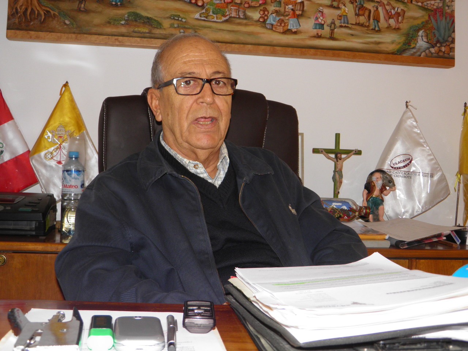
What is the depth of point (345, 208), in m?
1.83
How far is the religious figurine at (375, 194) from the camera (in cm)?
190.0
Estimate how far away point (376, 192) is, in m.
1.86
